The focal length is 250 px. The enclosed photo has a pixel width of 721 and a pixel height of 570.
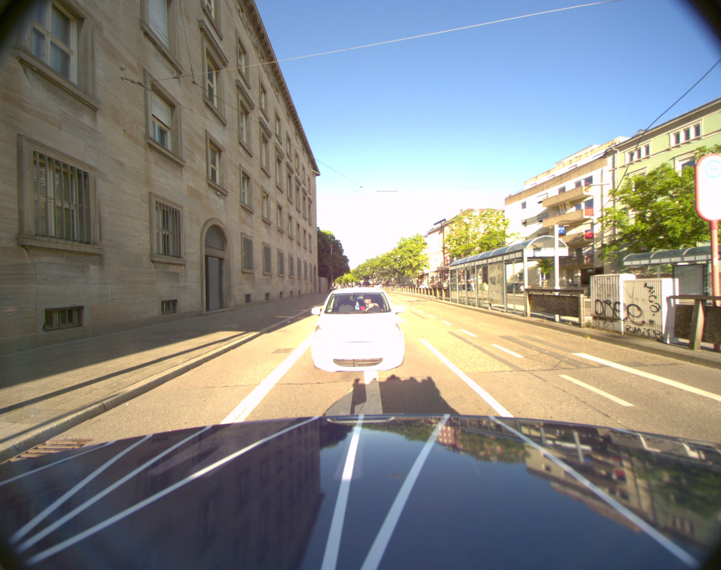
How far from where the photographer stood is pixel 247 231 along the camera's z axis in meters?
16.4

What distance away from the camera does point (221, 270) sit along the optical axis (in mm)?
14005

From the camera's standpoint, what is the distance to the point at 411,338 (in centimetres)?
766

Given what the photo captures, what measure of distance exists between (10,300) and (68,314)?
1330mm

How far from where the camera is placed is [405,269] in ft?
223

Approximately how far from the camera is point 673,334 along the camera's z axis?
5169 mm

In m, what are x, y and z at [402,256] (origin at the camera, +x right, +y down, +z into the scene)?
(10.53, -8.12, 65.87)

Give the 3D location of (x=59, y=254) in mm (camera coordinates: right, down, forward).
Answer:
(-7335, -812, 6140)

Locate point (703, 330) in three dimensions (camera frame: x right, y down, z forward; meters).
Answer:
(6.18, 0.77, 4.59)

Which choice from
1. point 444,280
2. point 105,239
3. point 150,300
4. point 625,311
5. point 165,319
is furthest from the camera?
point 444,280

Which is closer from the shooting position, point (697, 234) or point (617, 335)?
point (617, 335)

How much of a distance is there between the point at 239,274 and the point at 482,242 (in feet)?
124

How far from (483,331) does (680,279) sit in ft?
49.7

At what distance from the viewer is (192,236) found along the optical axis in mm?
11136

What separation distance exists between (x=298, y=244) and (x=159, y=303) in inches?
810

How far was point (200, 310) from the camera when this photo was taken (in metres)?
11.5

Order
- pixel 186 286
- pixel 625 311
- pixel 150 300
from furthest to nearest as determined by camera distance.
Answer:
pixel 186 286
pixel 150 300
pixel 625 311

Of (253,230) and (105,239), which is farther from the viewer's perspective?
(253,230)

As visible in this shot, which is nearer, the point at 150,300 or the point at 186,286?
the point at 150,300

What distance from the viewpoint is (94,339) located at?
697 centimetres

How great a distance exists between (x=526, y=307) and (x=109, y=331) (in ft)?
44.8

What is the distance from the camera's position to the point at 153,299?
8.99 metres

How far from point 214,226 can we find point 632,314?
1567 centimetres
